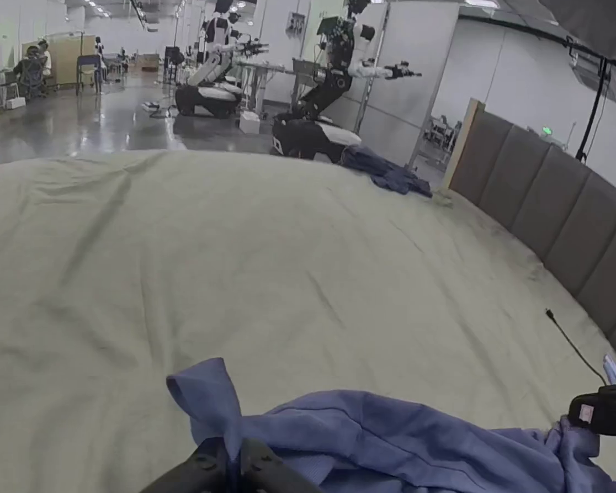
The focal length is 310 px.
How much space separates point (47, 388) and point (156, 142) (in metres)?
2.739

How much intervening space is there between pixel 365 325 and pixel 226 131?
320.9 centimetres

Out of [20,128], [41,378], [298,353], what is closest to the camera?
[41,378]

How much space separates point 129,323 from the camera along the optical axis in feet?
0.817

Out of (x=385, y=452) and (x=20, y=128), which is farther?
(x=20, y=128)

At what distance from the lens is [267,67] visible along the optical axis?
3.461m

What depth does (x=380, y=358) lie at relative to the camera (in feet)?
1.029

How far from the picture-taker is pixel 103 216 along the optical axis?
1.292 feet

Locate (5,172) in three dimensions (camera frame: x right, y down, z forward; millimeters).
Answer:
(-652, -213, 468)

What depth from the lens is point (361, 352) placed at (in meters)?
0.313

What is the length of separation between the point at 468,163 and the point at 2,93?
6.965 metres

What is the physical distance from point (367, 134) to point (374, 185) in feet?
9.197

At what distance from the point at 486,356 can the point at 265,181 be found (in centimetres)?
52.3

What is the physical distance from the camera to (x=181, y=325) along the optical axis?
269 mm

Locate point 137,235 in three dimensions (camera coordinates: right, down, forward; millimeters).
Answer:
(-224, -21, 376)

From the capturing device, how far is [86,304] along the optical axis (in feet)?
0.819

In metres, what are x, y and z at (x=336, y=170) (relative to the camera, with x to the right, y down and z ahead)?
(0.089, -0.221, 0.914)

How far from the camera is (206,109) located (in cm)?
361.9

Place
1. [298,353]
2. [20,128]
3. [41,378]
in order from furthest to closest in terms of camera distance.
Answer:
1. [20,128]
2. [298,353]
3. [41,378]

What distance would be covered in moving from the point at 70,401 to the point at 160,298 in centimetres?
14.2

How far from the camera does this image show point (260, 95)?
3.708m

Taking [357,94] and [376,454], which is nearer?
[376,454]

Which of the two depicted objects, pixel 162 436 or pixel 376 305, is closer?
pixel 162 436
